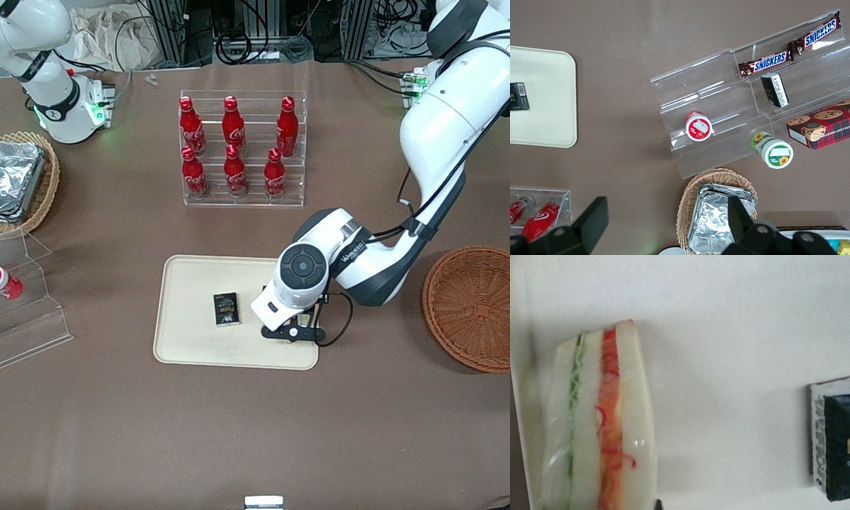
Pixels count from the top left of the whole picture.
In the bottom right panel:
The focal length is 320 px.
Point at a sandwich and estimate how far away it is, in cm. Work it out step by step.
Position in the image: (599, 460)
Opposite edges: (544, 452), (655, 452)
Size in the image = 655 - 544 = 111 px
Actual size ≈ 4.4 cm
Distance = focal length × actual size / size in the image = 320 × 4.4 / 111 = 12.7 cm
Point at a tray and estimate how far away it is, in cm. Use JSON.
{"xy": [726, 295], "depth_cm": 19.1}
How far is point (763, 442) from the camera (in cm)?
21.8
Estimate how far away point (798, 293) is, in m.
0.192
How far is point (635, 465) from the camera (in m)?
0.118
